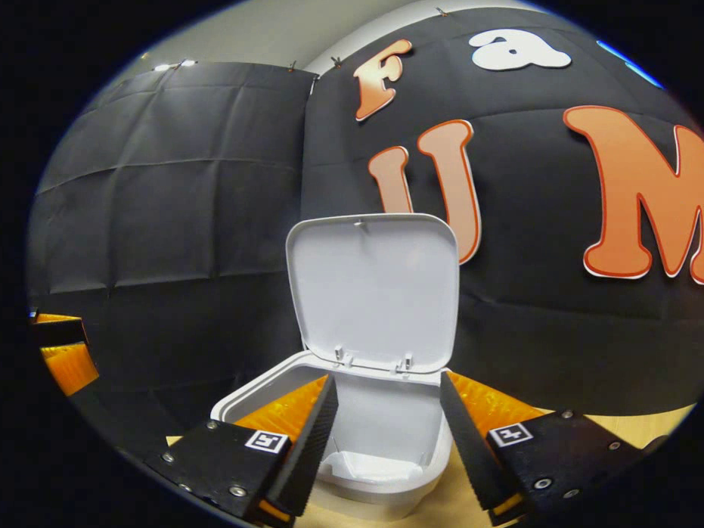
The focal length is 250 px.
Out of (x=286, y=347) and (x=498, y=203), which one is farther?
(x=286, y=347)

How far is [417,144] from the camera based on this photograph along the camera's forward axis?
1.421 feet

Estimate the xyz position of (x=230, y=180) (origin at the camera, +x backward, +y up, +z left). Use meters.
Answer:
(-0.667, 0.306, 0.402)

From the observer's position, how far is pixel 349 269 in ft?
0.864

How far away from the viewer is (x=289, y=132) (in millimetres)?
772

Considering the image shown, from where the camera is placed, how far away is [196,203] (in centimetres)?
61.5

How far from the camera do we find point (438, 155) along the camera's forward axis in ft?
1.304

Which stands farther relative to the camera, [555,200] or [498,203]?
[498,203]

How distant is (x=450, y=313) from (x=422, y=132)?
17.46 inches

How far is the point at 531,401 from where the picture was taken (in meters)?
0.331

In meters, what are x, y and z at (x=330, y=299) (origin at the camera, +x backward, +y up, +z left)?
(-0.281, -0.048, 0.026)

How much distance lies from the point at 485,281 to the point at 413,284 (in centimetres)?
24.3

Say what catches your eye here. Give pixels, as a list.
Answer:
- white desktop bin [362, 481]

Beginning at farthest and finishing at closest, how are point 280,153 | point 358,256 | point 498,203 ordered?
point 280,153
point 498,203
point 358,256

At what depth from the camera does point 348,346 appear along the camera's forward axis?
11.45 inches

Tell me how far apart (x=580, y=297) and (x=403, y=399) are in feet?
1.094

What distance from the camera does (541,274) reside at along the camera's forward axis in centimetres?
31.0

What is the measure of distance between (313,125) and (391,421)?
991 mm
